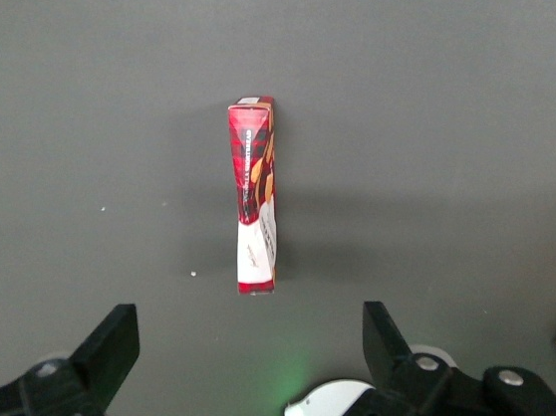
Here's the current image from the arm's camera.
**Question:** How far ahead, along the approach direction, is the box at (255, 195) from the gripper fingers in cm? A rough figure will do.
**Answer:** 26cm.

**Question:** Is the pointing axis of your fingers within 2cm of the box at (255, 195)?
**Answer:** Yes.

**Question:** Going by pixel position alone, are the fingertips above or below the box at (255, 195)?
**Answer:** Below.

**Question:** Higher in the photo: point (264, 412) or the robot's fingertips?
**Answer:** The robot's fingertips.

